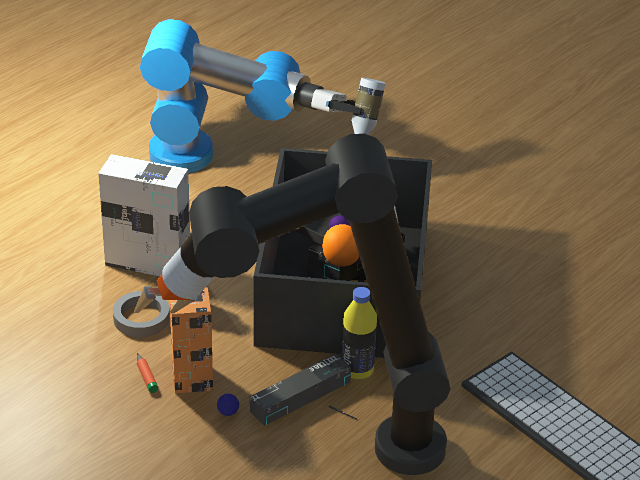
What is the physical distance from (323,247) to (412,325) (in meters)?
0.46

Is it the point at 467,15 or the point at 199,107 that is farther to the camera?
the point at 467,15

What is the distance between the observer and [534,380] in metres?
3.04

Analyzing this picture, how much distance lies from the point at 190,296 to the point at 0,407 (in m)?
0.60

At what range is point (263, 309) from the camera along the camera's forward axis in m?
3.06

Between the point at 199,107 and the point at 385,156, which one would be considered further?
the point at 199,107

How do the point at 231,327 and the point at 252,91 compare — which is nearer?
the point at 231,327

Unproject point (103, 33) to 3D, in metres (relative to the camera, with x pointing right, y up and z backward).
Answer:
(-0.511, 0.487, -3.966)

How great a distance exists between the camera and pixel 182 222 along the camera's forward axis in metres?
3.20

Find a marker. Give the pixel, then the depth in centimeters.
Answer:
[147, 374], 302.5 centimeters

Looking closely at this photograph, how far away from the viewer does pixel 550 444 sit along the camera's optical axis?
291.7 centimetres

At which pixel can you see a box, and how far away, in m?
[300,389], 2.975 m

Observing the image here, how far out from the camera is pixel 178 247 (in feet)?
10.53

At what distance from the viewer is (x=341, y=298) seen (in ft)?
9.92

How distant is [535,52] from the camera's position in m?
3.94

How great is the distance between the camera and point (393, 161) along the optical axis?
330.6 cm

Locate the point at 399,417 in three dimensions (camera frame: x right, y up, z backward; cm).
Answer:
(13.4, -29.9, -283.2)

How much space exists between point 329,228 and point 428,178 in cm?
21.8

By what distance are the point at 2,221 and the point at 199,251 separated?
41.81 inches
